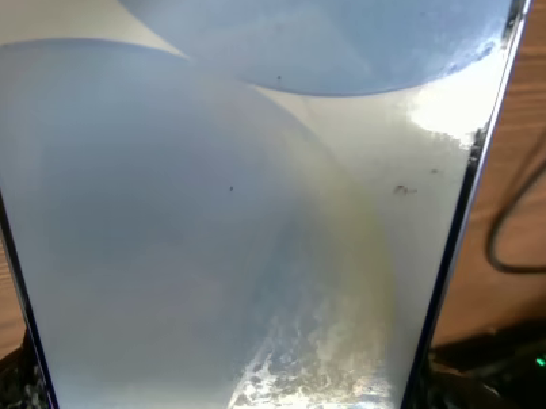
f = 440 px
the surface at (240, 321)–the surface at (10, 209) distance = 4.3cm
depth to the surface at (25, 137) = 6.2cm
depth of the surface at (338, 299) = 7.8cm
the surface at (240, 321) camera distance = 7.9cm
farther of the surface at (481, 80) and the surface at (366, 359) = The surface at (366, 359)
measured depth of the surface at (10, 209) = 6.6cm
